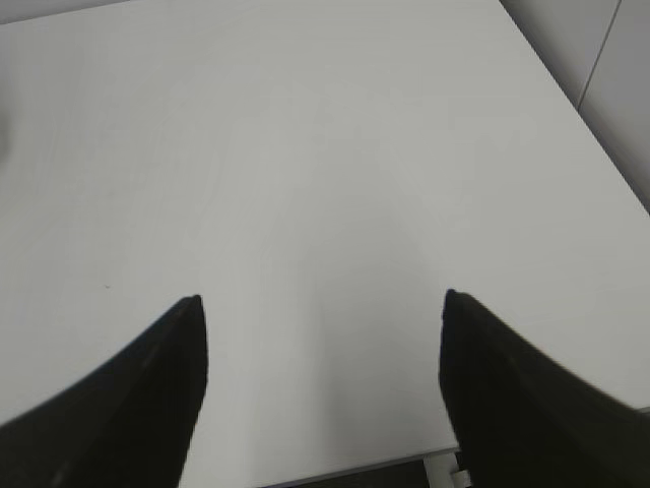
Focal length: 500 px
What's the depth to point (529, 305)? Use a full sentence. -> Point (529, 305) appears at a camera distance of 35.1 cm.
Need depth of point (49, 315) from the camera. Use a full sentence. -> The estimated depth of point (49, 315) from the camera is 37.9 cm.
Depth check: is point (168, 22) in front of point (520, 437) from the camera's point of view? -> no
